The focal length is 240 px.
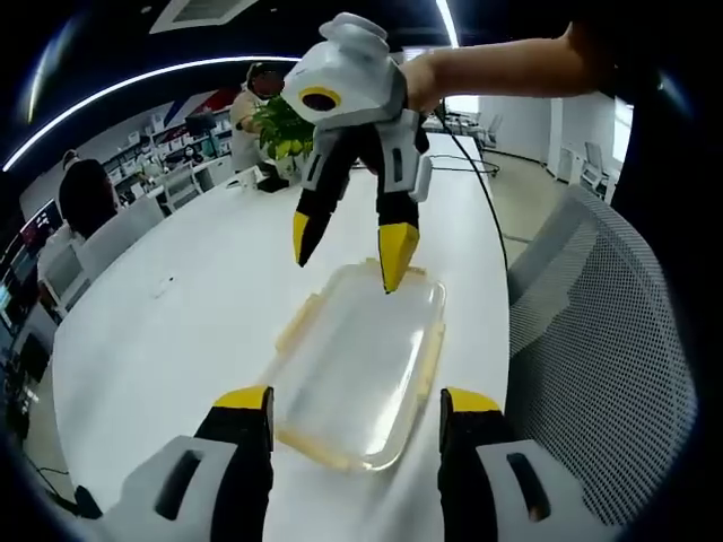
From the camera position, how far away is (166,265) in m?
0.44

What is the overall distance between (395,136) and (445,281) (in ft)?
0.71

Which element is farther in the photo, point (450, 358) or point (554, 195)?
point (554, 195)

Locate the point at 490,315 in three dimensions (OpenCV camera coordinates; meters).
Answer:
(0.162, 0.045, 0.258)

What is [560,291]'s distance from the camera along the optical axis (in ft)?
0.66

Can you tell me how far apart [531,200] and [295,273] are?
318.8cm

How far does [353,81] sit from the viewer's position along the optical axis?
10.5 cm

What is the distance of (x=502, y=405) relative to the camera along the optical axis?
17.3 centimetres

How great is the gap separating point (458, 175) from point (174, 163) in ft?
16.99

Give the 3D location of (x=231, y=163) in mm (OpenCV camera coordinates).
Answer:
(-1787, -1631, 2743)

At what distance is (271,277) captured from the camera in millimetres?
356

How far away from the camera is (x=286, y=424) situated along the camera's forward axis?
0.19m

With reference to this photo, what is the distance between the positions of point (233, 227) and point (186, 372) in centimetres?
39.7

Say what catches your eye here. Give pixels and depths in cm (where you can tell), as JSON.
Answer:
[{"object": "potted plant", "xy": [282, 127], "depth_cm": 61.0}, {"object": "grey mesh chair", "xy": [599, 328]}, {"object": "clear plastic food container", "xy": [362, 368]}, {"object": "white table", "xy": [181, 328], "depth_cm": 28.8}]

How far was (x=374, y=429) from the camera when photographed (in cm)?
17.9

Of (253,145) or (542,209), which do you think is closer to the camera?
(253,145)

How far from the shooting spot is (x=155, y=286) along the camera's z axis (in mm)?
385

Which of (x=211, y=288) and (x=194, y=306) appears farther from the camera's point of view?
(x=211, y=288)
